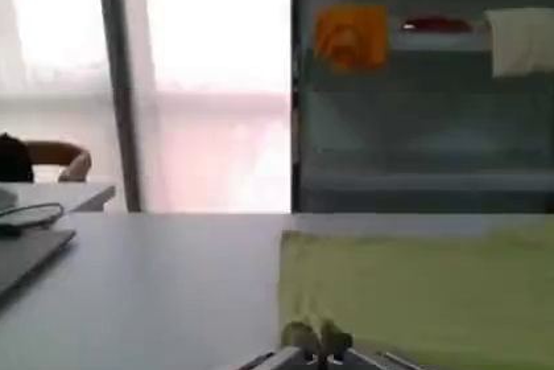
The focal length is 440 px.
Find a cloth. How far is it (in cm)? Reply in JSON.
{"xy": [530, 31], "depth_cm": 107.9}
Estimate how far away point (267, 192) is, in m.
1.82
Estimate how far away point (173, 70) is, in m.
1.69
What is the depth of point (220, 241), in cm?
55.8
